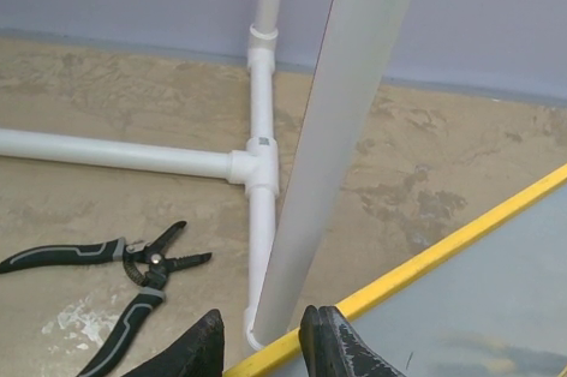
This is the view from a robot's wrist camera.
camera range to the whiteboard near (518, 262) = 230 mm.
